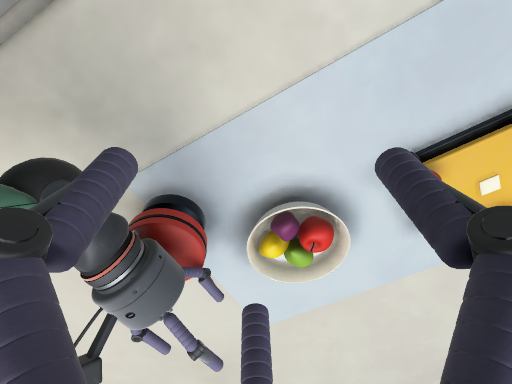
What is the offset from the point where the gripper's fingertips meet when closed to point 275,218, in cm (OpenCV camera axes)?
(2.8, 2.5, 31.0)

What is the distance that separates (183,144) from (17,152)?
0.716 feet

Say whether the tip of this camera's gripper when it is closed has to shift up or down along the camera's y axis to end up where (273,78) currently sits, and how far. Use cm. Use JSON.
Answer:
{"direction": "up", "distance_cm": 14.5}

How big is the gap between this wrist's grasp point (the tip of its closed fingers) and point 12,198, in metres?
0.202

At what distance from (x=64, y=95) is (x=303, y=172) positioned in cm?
31.1

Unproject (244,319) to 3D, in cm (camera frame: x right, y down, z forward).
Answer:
(-0.6, 6.3, 15.1)

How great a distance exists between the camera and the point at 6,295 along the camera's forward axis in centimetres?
5.6

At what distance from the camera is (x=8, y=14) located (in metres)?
0.359

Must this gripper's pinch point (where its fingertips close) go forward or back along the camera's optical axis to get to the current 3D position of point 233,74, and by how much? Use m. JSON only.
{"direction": "forward", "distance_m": 0.223}

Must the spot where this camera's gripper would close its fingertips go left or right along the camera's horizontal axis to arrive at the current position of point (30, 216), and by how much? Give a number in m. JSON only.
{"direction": "left", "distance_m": 0.051}

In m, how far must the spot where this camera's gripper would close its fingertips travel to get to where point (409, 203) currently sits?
0.061

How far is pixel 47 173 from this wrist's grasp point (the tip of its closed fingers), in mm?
207

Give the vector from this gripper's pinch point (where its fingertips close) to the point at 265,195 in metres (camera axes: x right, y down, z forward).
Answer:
(0.014, -0.008, 0.312)

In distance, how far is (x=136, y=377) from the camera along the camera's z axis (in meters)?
0.722

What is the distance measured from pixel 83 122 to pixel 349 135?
0.335m

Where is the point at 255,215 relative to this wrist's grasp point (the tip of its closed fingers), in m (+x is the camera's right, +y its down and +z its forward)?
(-0.001, 0.023, 0.332)

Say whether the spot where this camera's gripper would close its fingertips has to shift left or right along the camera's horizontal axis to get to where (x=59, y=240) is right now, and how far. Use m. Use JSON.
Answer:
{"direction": "left", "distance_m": 0.045}

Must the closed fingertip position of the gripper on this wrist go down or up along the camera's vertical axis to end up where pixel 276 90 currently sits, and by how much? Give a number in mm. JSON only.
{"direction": "up", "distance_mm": 134}

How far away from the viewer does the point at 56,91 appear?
358 mm

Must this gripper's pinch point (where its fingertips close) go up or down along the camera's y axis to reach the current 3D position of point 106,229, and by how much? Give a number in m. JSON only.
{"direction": "down", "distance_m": 0.020}
